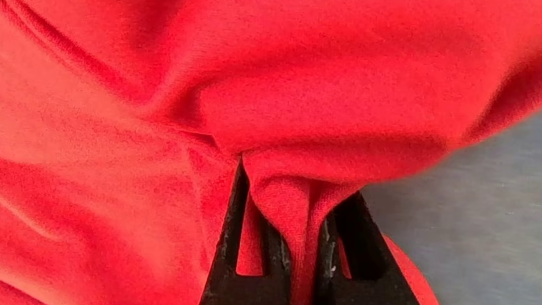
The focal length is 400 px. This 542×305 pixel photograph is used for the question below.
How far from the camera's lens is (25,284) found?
0.476ft

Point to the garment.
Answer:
(104, 79)

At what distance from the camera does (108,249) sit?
140mm

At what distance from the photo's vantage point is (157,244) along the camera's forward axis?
0.135 m

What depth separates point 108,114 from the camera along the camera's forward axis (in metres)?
0.114

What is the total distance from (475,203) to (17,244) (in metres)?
0.159

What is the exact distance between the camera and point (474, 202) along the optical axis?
0.129 m

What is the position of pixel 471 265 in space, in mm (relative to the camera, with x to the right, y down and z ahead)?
(69, 39, 141)

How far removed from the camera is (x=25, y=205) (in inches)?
5.22

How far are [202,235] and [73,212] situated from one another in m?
0.048

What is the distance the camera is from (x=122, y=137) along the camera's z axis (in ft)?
0.387

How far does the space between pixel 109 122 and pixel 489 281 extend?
0.451ft

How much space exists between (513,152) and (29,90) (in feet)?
0.466

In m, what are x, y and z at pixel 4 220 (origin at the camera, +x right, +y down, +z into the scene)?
(-0.098, 0.025, 0.143)

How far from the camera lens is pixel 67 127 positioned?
118 millimetres

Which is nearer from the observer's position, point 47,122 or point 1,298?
point 47,122
